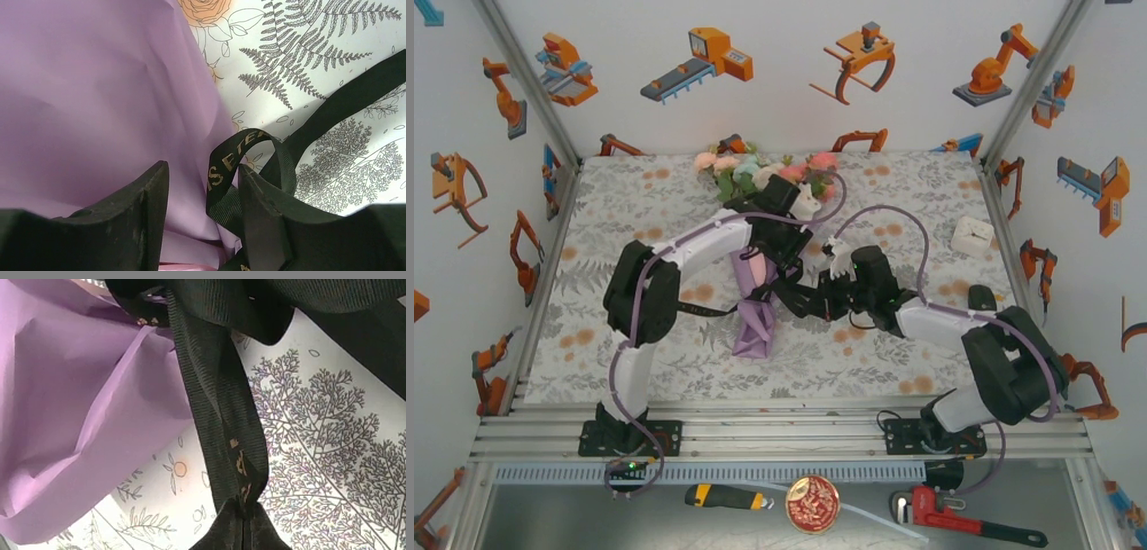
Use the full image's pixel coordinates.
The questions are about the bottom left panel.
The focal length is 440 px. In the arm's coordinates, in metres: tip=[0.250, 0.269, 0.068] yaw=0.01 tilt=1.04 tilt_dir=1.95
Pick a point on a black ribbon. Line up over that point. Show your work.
Black ribbon: pixel (214, 399)
Spot straight below the gripper: (311, 504)
Error right in the picture: about -0.004 m
Error up in the picture: about 0.036 m
Picture right, in the arm's axes = (cos(yaw), sin(yaw)) = (cos(0.01), sin(0.01)) = (1.000, 0.010)
Picture up, in the arm's axes = (-sin(yaw), cos(yaw)) = (-0.010, 1.000)
Move = error right * picture right + error up * picture up = -0.004 * (1.000, 0.010) + 0.036 * (-0.010, 1.000) = (-0.004, 0.036) m
Goal = tip + move = (0.250, 0.269) + (-0.004, 0.036) = (0.246, 0.305) m
Length of the move = sqrt((-0.004)^2 + 0.036^2) = 0.036 m
Already lined up (within 0.02 m)? 0.036 >= 0.02, so no
